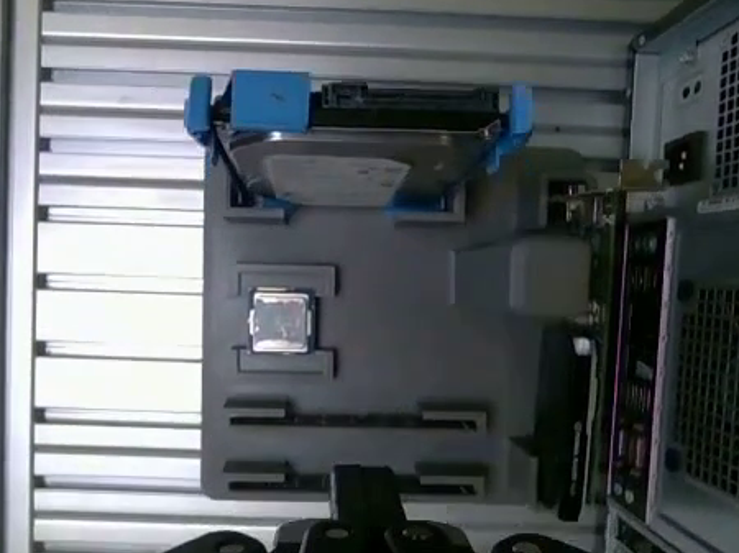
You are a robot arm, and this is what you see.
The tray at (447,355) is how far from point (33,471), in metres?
Approximately 0.252 metres

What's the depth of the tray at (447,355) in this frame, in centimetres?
Approximately 37.3 centimetres

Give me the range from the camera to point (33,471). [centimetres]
Approximately 36.0 centimetres

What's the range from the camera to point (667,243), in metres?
Approximately 0.334 metres

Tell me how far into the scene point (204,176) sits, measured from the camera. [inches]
Approximately 14.5 inches

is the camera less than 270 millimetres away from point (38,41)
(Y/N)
N

